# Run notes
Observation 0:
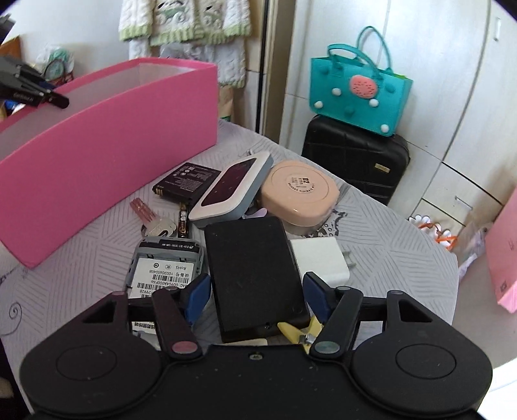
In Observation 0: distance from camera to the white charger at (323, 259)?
18.7cm

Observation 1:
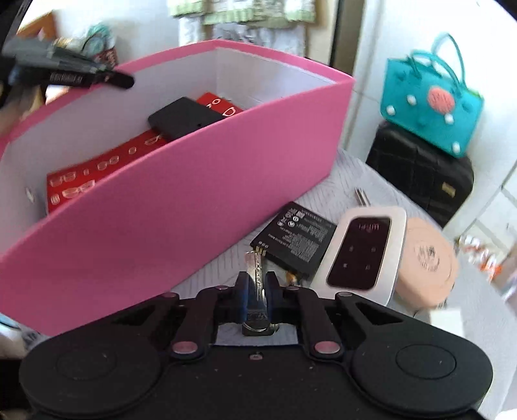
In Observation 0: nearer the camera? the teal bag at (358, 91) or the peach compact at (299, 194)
The peach compact

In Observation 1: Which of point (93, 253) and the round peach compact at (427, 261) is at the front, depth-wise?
Point (93, 253)

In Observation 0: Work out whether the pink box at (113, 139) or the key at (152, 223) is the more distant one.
The key

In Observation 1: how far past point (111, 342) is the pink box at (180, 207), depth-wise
7.2cm

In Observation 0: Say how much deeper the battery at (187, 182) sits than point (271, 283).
7.8cm

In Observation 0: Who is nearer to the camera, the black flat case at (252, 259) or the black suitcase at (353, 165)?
The black flat case

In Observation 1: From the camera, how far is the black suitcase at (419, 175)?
59.9cm

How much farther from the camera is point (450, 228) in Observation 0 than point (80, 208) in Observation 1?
74.2cm

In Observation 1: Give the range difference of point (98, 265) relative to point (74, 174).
-11.1cm

